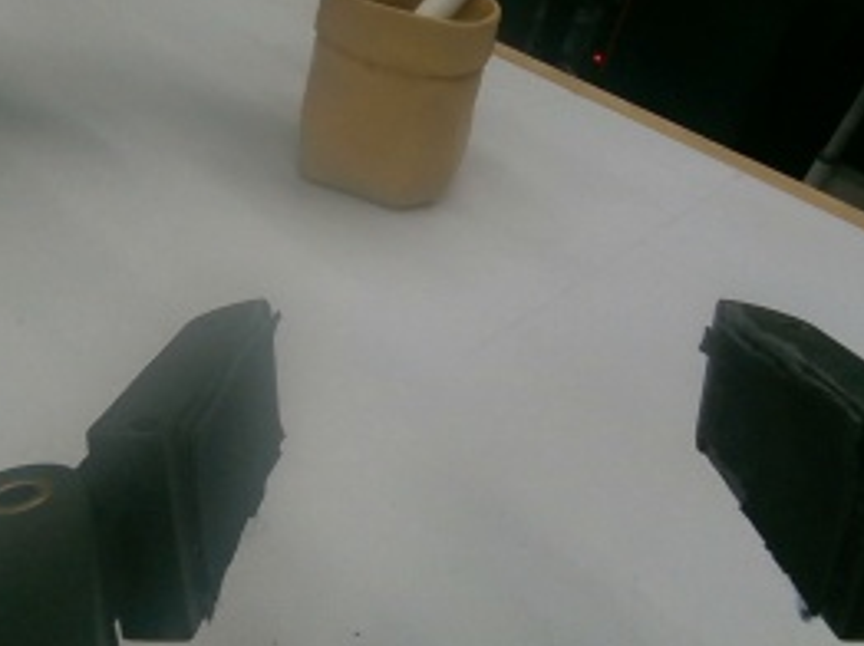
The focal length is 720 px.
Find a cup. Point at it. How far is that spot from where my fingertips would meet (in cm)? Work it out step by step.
Where the fingertips would meet: at (491, 370), depth ~ 11.2 cm
Cup: at (397, 60), depth ~ 25.2 cm
Forward = object depth - fingertip depth = 25.2 - 11.2 = 14.0 cm
Right of the fingertips ~ -2.2 cm
Down from the fingertips ~ -10.1 cm
Total distance = sqrt(forward**2 + right**2 + down**2) = sqrt(14.0**2 + (-2.2)**2 + (-10.1)**2) = 17.4 cm
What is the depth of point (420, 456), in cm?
18.9
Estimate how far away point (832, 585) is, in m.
0.08
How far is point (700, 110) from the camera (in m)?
1.67
